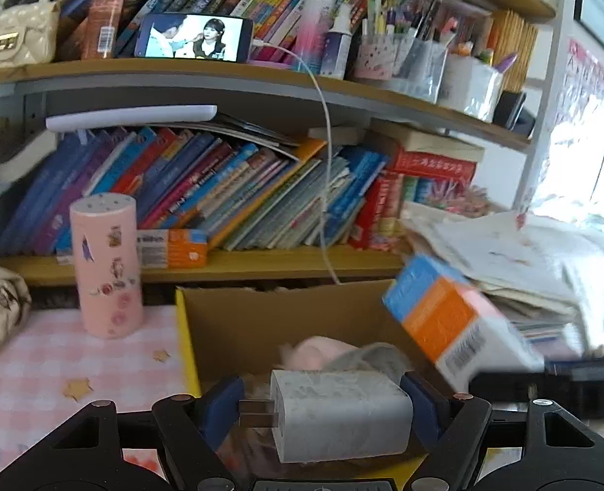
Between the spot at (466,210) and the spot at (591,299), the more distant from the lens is the spot at (591,299).
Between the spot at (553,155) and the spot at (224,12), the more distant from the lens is the spot at (553,155).
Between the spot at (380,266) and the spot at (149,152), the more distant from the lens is the spot at (380,266).
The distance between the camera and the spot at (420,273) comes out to 8.5 in.
